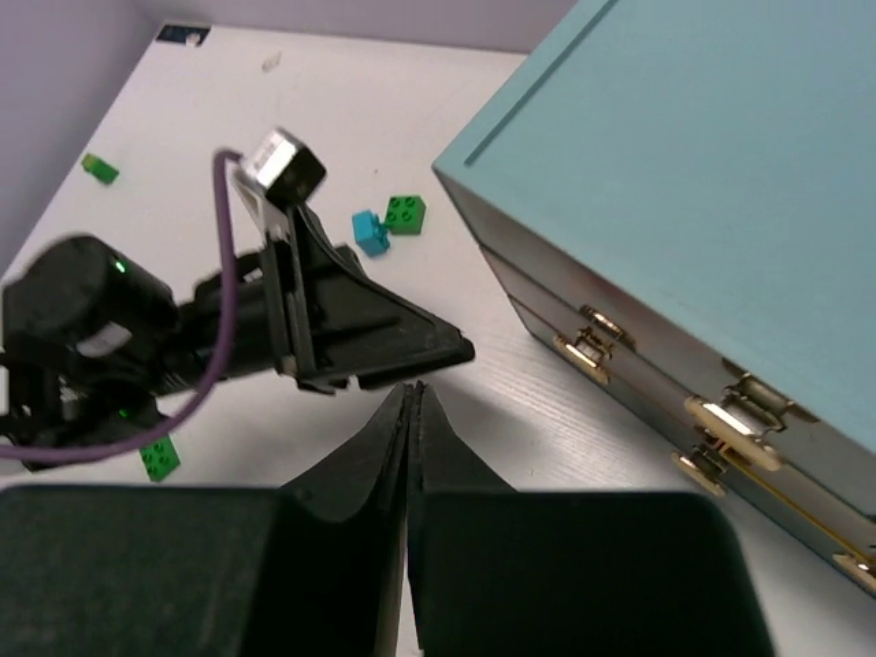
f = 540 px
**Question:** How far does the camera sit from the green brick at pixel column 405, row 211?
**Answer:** Along the camera's viewing axis, the green brick at pixel column 405, row 211 is 51.2 centimetres out.

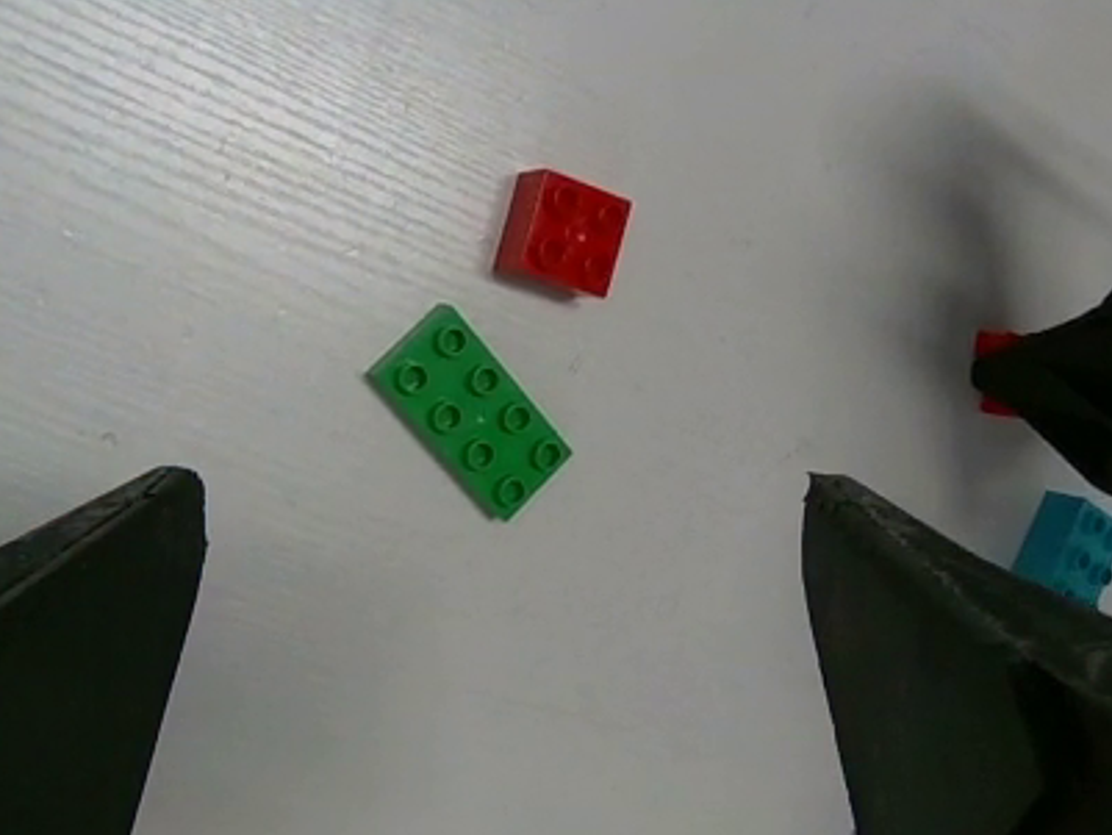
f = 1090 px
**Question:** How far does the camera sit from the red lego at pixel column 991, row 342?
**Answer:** Along the camera's viewing axis, the red lego at pixel column 991, row 342 is 42.5 centimetres out.

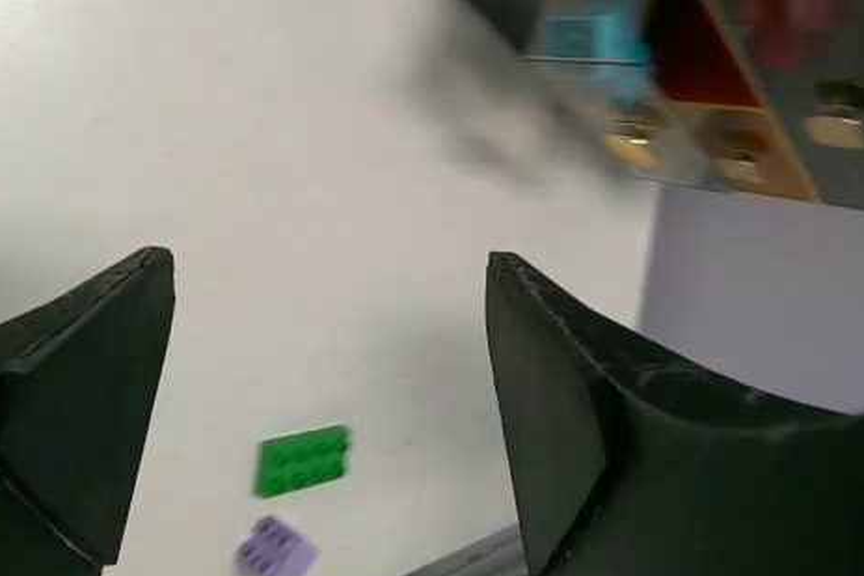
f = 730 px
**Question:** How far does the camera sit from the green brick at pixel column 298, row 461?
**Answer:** Along the camera's viewing axis, the green brick at pixel column 298, row 461 is 43.2 centimetres out.

